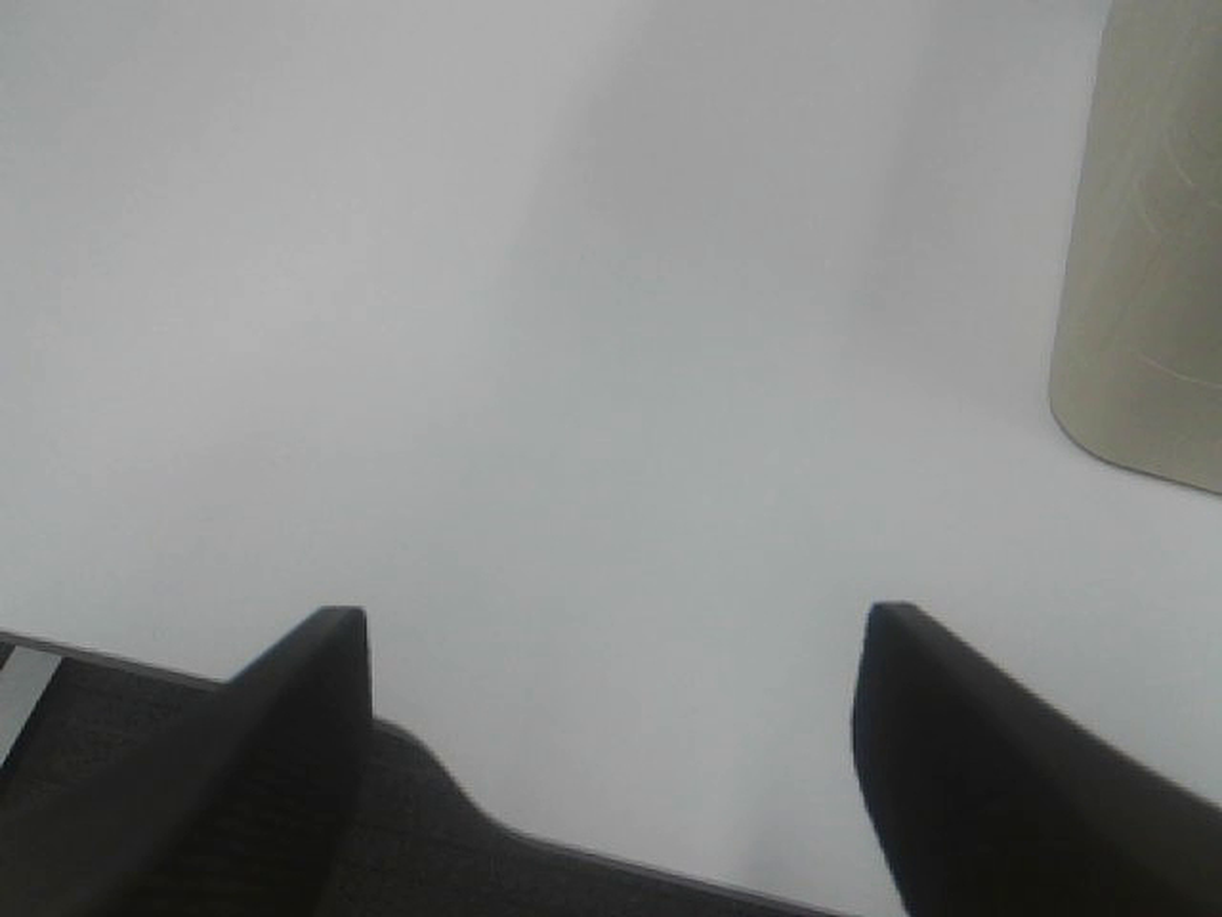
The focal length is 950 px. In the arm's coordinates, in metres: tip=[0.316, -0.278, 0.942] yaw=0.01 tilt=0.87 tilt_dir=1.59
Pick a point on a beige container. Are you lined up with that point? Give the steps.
Beige container: at (1146, 251)
Going straight down, the gripper lands at: (602, 844)
Error right in the image: about 0.167 m
Error up in the image: about 0.158 m
Image right, in the arm's axes = (cos(yaw), sin(yaw)) = (cos(0.01), sin(0.01)) = (1.000, 0.010)
Image up, in the arm's axes = (-sin(yaw), cos(yaw)) = (-0.010, 1.000)
Move = error right * image right + error up * image up = 0.167 * (1.000, 0.010) + 0.158 * (-0.010, 1.000) = (0.165, 0.160) m
New position = tip + move = (0.316, -0.278) + (0.165, 0.160) = (0.481, -0.118) m
Distance to move = sqrt(0.165^2 + 0.160^2) = 0.230 m
Lined up (within 0.02 m)? 0.230 >= 0.02, so no
